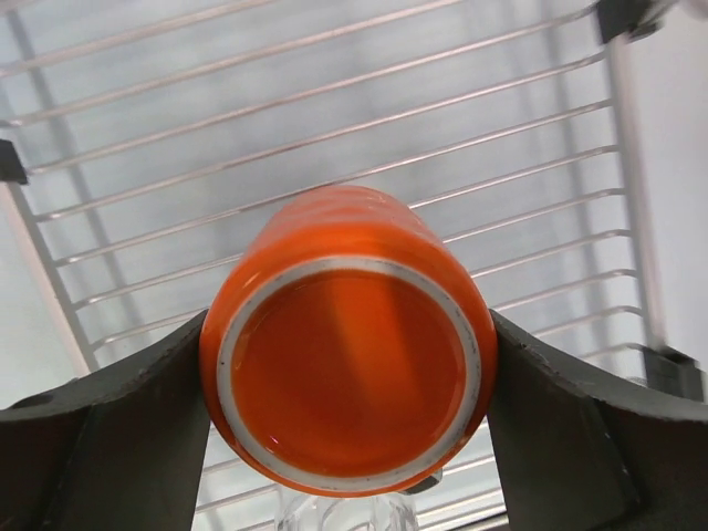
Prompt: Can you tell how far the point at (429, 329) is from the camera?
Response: 0.116 meters

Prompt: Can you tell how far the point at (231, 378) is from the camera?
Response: 0.115 meters

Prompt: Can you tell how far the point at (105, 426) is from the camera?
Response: 0.073 meters

